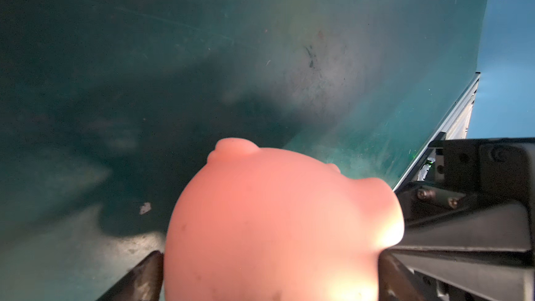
What depth would a depth sensor at the camera report for the peach piggy bank at (x=280, y=230) in cm? No need to be exact.
7

How much do I need to move up or down, in my own frame, to center the gripper on the peach piggy bank at (x=280, y=230) in cm? No need to be exact.
up 2

